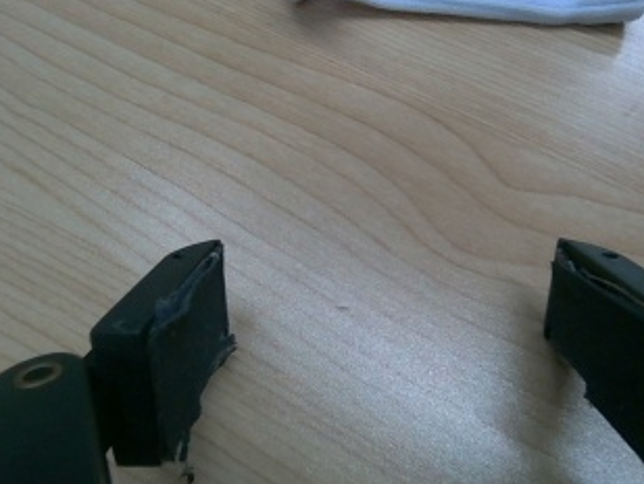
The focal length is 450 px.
Of the pair the point at (x=46, y=21) and the point at (x=545, y=172), the one farther out is the point at (x=46, y=21).
From the viewpoint of this photo, the point at (x=246, y=361) is 10 cm away.
The distance from the point at (x=509, y=117) to the point at (x=246, y=361) is 10 cm.
Of the pair the point at (x=519, y=286) and the point at (x=509, y=117), the one farther out is the point at (x=509, y=117).
Between the point at (x=46, y=21) and the point at (x=519, y=286), the distance is 18 cm.
The camera sees the point at (x=311, y=424) at a depth of 10 cm.
The distance from the camera to the point at (x=224, y=386) comes out to 10 cm.
The point at (x=224, y=386) and the point at (x=545, y=172) sit about 10 cm from each other.
